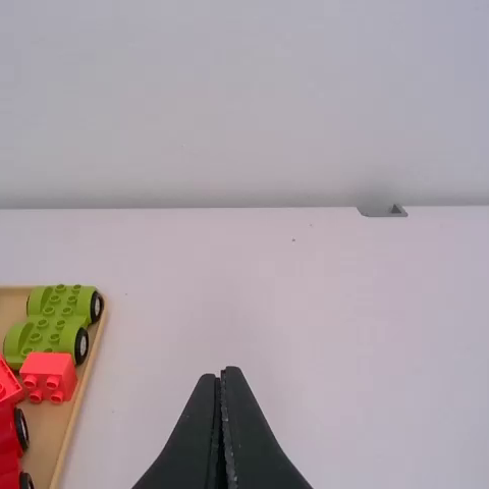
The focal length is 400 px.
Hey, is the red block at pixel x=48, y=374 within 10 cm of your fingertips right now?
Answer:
no
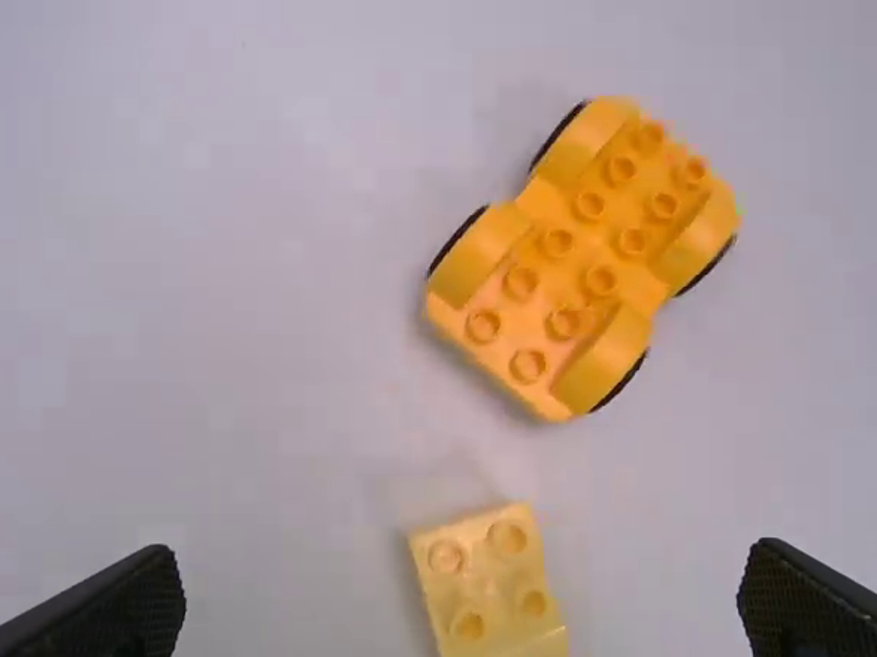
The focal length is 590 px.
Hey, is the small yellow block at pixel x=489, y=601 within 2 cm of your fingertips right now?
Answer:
no
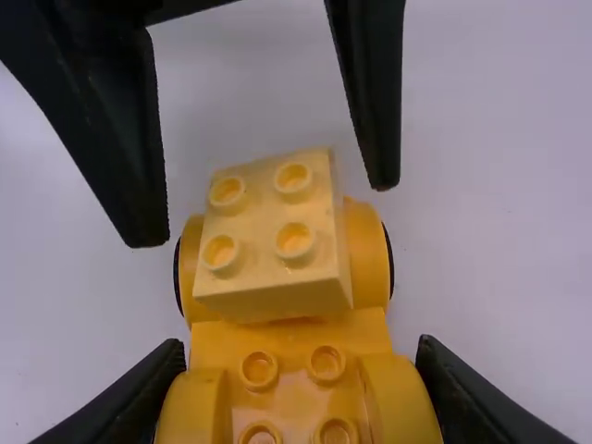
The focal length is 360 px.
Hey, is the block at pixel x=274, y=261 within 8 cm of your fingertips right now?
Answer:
yes
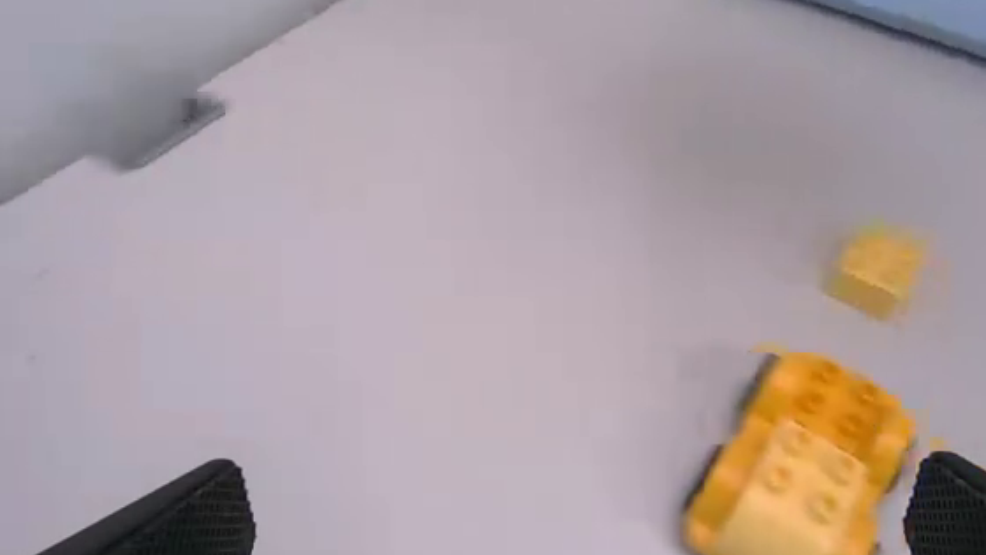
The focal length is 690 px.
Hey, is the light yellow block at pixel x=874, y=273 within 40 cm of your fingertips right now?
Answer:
yes
